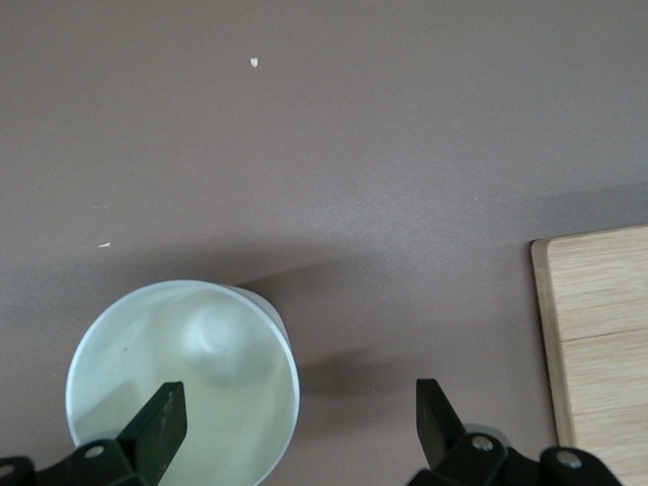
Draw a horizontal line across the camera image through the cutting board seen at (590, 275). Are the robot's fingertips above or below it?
below
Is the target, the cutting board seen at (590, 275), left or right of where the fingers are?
right
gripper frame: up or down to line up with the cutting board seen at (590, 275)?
up
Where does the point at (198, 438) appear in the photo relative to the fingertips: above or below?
below
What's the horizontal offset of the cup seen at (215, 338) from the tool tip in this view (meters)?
left: 0.047 m
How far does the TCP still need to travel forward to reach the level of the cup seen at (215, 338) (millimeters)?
43 mm
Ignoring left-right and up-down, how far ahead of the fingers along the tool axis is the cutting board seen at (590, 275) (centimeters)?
3.8 cm
